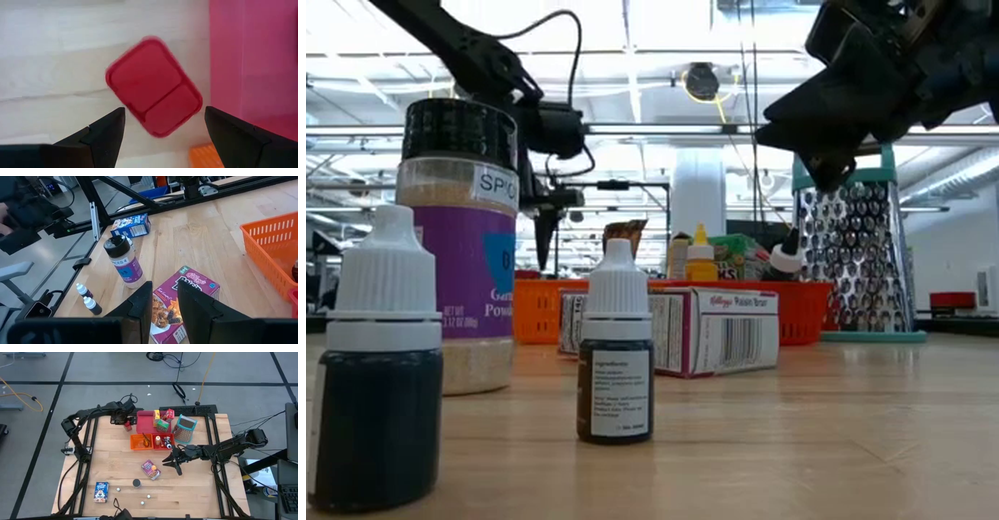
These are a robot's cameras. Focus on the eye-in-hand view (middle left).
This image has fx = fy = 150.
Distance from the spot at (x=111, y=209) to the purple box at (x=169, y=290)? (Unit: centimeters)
315.4 cm or so.
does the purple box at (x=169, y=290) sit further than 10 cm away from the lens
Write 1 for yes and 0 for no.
1
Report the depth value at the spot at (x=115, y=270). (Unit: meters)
I'd estimate 0.395 m.
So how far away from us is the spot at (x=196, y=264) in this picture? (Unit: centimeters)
Depth: 32.5 cm.
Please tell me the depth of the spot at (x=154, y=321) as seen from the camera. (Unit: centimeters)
Approximately 21.0 cm.
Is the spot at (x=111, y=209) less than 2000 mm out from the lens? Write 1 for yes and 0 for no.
0
